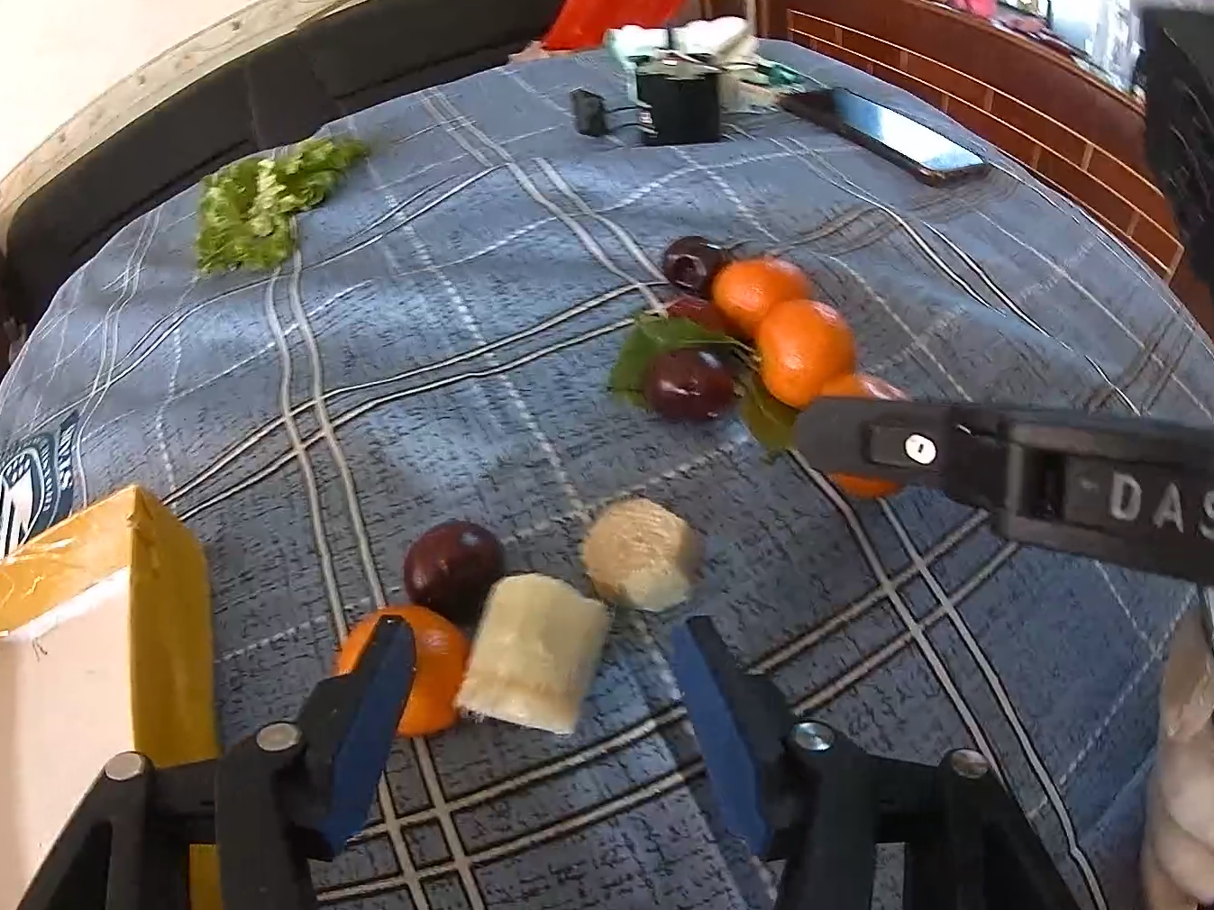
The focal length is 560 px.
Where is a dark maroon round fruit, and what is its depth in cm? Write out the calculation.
Location: (686, 386)
Opposite edges: (643, 384), (734, 384)
Size in pixels = 734 - 643 = 91 px
Actual size ≈ 3.0 cm
Distance from the camera = focal length · actual size / size in pixels = 560 · 3.0 / 91 = 18.5 cm
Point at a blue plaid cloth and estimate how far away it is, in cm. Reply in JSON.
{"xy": [415, 373], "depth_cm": 21.3}
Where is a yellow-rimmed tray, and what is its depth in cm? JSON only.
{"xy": [115, 658], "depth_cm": 16.1}
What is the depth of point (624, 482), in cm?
17.2
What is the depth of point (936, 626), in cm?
12.8
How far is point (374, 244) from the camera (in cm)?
28.2
